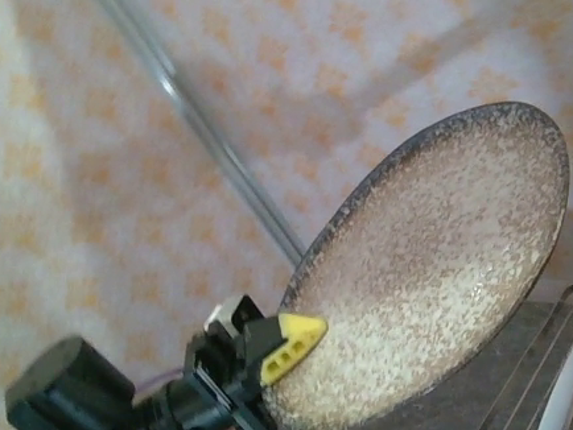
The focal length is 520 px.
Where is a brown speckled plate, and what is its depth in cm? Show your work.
Position in the image: (431, 255)
Opposite edges: (292, 427), (544, 113)
Apparent size = sqrt((544 - 292)^2 + (427 - 113)^2) = 403 px
Real size: about 26.5 cm
Distance from the camera = focal length * real size / apparent size = 520 * 26.5 / 403 = 34.2 cm
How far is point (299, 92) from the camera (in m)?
0.73
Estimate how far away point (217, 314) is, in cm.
45.2
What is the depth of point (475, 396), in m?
0.71
